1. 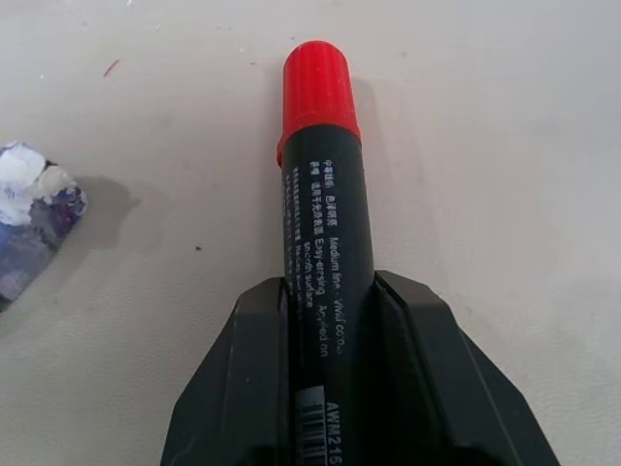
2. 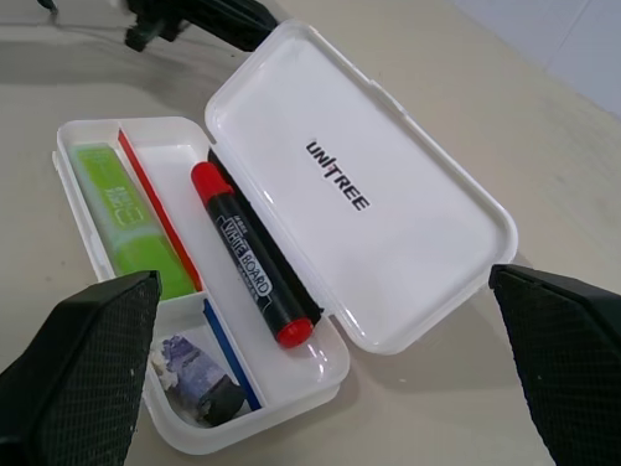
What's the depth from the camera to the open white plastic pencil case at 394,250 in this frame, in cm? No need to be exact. 24
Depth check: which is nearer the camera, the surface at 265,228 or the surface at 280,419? surface at 280,419
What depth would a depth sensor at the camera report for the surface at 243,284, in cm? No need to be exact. 25
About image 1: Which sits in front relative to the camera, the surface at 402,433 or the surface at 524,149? surface at 402,433
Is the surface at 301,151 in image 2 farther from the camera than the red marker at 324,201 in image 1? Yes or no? Yes
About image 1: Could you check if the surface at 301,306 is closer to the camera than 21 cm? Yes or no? Yes
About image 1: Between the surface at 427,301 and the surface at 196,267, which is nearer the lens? surface at 427,301
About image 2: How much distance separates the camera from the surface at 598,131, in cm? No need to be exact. 56
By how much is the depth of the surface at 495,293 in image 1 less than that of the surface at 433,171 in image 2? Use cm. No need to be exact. 14
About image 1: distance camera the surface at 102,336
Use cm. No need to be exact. 10
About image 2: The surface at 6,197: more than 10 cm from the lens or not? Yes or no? Yes
